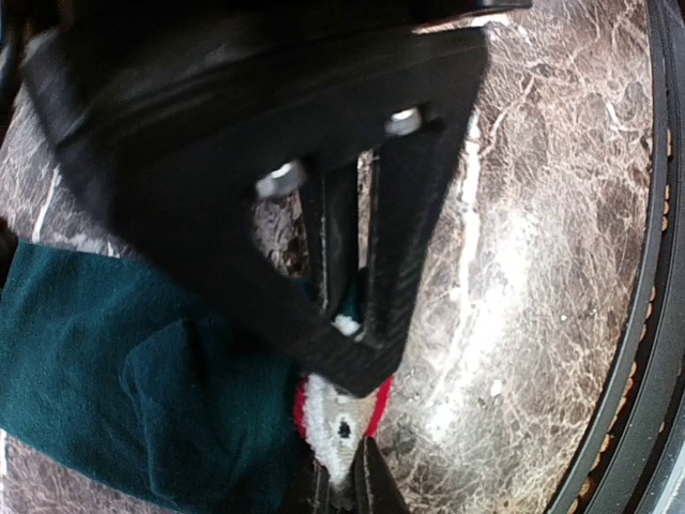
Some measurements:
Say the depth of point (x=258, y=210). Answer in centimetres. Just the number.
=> 11.7
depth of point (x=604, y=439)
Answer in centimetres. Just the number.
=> 9.7
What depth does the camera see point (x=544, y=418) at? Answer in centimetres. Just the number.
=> 10.0
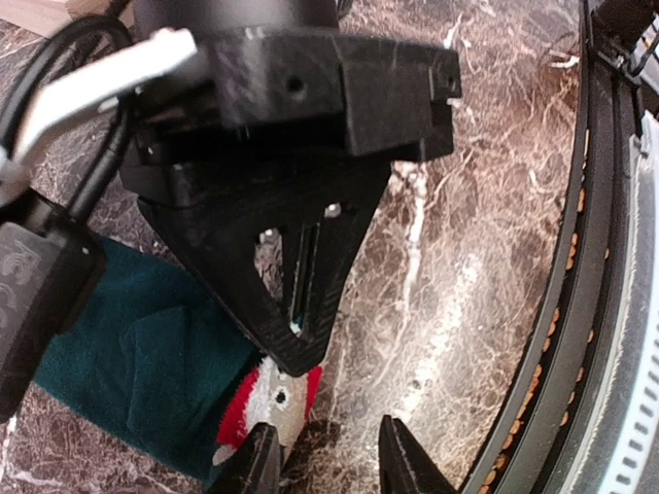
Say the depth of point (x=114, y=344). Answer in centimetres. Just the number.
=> 13.4
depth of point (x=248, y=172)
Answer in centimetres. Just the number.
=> 7.4
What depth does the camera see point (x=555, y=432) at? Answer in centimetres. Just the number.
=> 13.4
